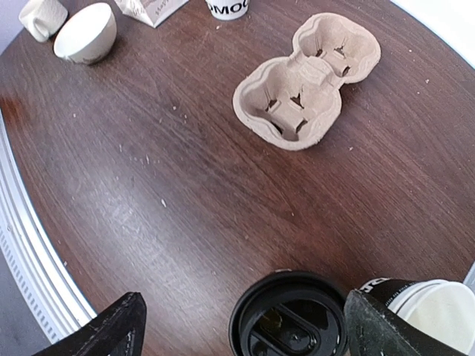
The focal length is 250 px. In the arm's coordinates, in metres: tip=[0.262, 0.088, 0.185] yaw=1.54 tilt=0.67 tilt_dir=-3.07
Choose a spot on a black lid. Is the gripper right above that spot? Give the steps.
Black lid: pixel (289, 315)
Where the gripper would land: (253, 281)
Error right in the picture: about 0.024 m
Error up in the picture: about -0.021 m
Picture right, in the arm's axes = (cos(yaw), sin(yaw)) = (cos(1.54), sin(1.54)) = (0.031, 1.000)
Picture up, in the arm's axes = (-sin(yaw), cos(yaw)) = (-1.000, 0.031)
Move = error right * picture right + error up * picture up = 0.024 * (0.031, 1.000) + (-0.021) * (-1.000, 0.031) = (0.022, 0.023) m
New position = tip + move = (0.262, 0.088) + (0.022, 0.023) = (0.284, 0.111) m
Length of the move = sqrt(0.022^2 + 0.023^2) = 0.032 m
Lined up (within 0.02 m)? 0.032 >= 0.02, so no
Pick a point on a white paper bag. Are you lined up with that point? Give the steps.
White paper bag: pixel (152, 12)
Where the gripper would land: (253, 281)
Error right in the picture: about -0.154 m
Error up in the picture: about 0.372 m
Picture right, in the arm's axes = (cos(yaw), sin(yaw)) = (cos(1.54), sin(1.54)) = (0.031, 1.000)
Picture up, in the arm's axes = (-sin(yaw), cos(yaw)) = (-1.000, 0.031)
Move = error right * picture right + error up * picture up = -0.154 * (0.031, 1.000) + 0.372 * (-1.000, 0.031) = (-0.377, -0.142) m
New position = tip + move = (0.262, 0.088) + (-0.377, -0.142) = (-0.115, -0.054) m
Length of the move = sqrt((-0.377)^2 + (-0.142)^2) = 0.403 m
Lined up (within 0.02 m)? 0.403 >= 0.02, so no
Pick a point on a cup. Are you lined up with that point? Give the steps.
Cup: pixel (225, 10)
Where the gripper would land: (253, 281)
Error right in the picture: about -0.034 m
Error up in the picture: about 0.351 m
Picture right, in the arm's axes = (cos(yaw), sin(yaw)) = (cos(1.54), sin(1.54)) = (0.031, 1.000)
Picture up, in the arm's axes = (-sin(yaw), cos(yaw)) = (-1.000, 0.031)
Move = error right * picture right + error up * picture up = -0.034 * (0.031, 1.000) + 0.351 * (-1.000, 0.031) = (-0.352, -0.023) m
New position = tip + move = (0.262, 0.088) + (-0.352, -0.023) = (-0.090, 0.065) m
Length of the move = sqrt((-0.352)^2 + (-0.023)^2) = 0.353 m
Lined up (within 0.02 m)? 0.353 >= 0.02, so no
